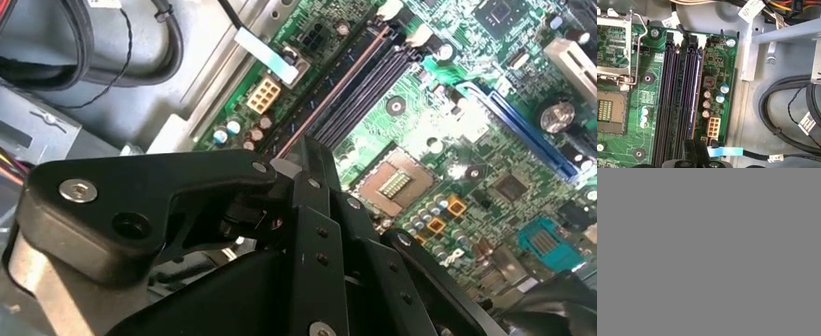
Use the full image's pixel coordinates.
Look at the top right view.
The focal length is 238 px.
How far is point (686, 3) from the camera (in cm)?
22.0
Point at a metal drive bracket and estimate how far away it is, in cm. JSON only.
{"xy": [809, 26], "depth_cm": 12.3}
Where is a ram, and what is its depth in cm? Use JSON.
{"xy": [693, 107], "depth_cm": 19.8}
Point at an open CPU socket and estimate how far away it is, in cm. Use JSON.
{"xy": [606, 107], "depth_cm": 22.7}
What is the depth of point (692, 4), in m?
0.223
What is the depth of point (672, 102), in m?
0.221
